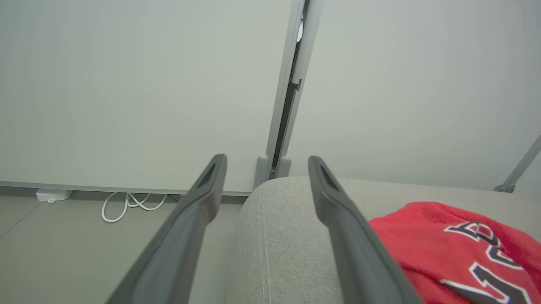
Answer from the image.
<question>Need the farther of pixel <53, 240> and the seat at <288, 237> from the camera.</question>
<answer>Pixel <53, 240> is more distant.</answer>
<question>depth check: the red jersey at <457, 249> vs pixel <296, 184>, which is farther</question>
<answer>Pixel <296, 184>, I'd say.</answer>
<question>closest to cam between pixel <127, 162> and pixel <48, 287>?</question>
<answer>Pixel <48, 287> is in front.</answer>
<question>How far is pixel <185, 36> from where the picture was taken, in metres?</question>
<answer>The camera is 0.507 m from pixel <185, 36>.</answer>
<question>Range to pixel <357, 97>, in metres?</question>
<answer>Around 0.646 m.</answer>
